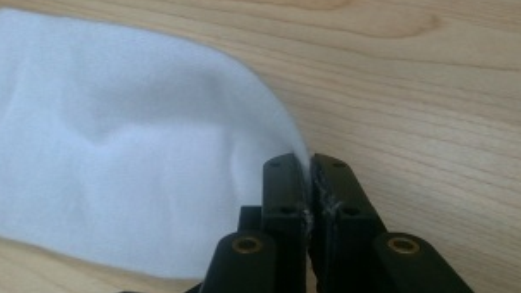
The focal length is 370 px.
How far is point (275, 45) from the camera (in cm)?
14.1
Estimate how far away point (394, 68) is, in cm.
13.5
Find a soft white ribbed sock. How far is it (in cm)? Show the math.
Location: (93, 133)
Opposite edges: (68, 253), (113, 27)
Size in pixels = √((113 − 68)² + (253 − 27)²) = 230 px
Actual size ≈ 8.2 cm
Distance = focal length × actual size ÷ size in pixels = 370 × 8.2 ÷ 230 = 13.2 cm
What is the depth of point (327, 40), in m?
0.14
